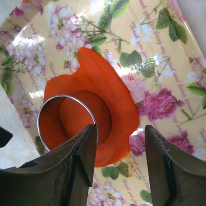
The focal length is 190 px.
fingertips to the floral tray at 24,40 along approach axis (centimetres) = 11.6
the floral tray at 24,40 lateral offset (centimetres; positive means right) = -11.3
